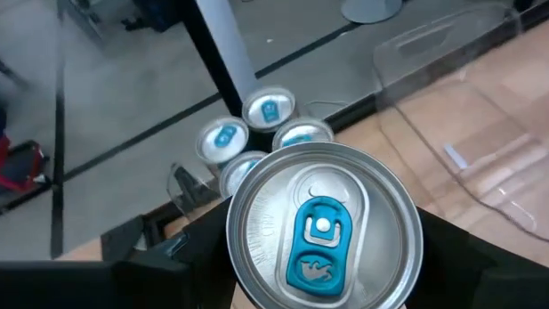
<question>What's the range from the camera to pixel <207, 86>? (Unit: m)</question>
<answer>1.880 m</answer>
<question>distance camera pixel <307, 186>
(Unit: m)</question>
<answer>0.084 m</answer>
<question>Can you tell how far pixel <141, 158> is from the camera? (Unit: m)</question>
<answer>1.661 m</answer>
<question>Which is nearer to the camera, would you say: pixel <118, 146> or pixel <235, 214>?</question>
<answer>Pixel <235, 214></answer>
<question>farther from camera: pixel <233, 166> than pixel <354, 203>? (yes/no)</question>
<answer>Yes</answer>
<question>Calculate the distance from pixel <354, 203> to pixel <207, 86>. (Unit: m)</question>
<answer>1.911 m</answer>
